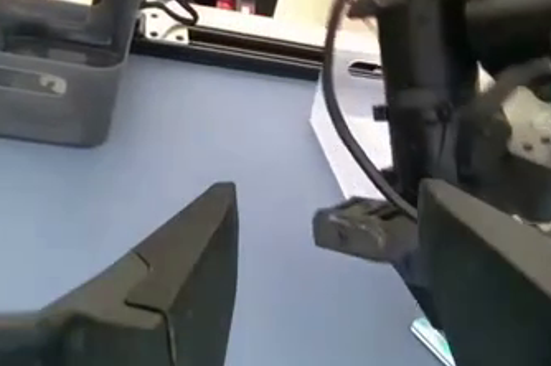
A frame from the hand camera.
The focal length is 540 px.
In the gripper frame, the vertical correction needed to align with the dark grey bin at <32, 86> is 5.9 cm down.
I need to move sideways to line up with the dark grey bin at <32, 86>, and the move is 18.9 cm to the left.
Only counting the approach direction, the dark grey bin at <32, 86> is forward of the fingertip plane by 28.7 cm.
